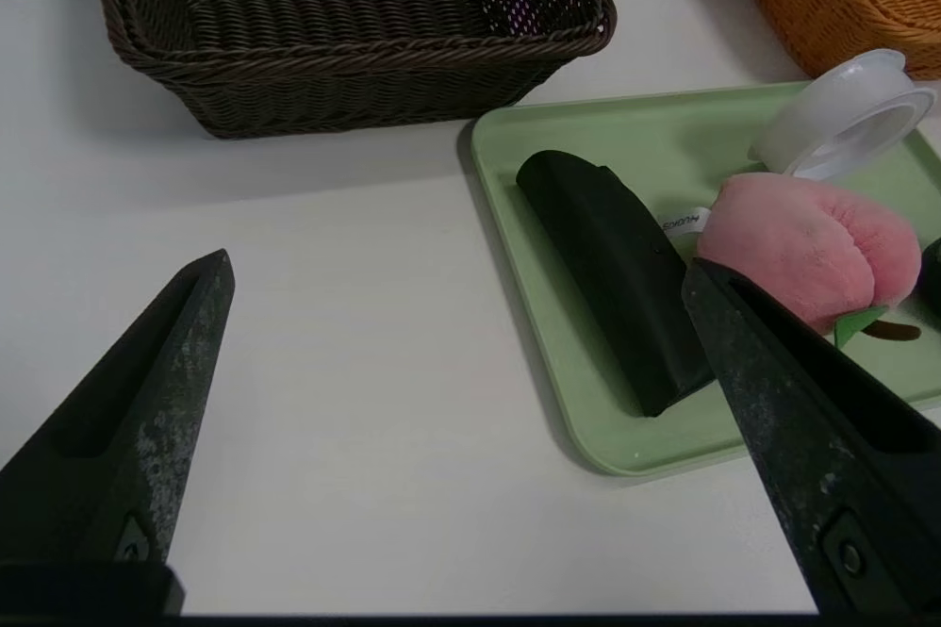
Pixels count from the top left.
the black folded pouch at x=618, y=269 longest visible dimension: 16.7 centimeters
